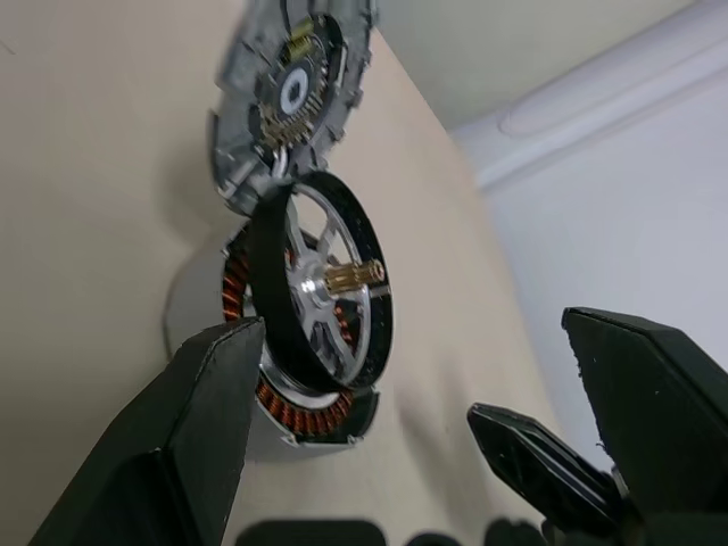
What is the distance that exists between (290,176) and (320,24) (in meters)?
0.051

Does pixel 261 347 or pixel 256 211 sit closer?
pixel 261 347

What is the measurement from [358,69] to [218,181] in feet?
0.245

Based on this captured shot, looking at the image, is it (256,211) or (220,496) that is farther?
(256,211)

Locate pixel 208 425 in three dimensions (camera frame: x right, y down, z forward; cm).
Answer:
(-2.5, 2.4, 7.1)

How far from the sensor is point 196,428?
0.066m

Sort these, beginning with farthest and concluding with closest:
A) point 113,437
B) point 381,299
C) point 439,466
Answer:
point 439,466, point 381,299, point 113,437

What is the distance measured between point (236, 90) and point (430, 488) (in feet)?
0.764

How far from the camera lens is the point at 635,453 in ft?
0.253

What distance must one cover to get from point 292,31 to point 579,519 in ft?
0.788

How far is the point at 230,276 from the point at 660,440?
0.116 meters

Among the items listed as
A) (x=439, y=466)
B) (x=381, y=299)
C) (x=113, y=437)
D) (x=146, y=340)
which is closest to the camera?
(x=113, y=437)

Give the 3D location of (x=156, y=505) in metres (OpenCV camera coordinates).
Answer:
(-0.028, 0.031, 0.060)

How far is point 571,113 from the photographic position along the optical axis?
985 mm

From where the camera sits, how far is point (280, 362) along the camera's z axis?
0.141 m

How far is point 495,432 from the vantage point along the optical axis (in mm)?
227

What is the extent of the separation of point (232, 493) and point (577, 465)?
0.634 feet

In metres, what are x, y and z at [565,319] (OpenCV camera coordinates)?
(0.047, 0.010, 0.104)

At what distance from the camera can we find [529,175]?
1009 mm

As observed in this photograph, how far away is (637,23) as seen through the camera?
91.8cm

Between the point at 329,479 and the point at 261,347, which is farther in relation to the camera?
the point at 329,479

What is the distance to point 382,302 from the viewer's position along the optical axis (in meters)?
0.198

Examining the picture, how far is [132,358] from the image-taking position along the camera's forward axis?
133 millimetres
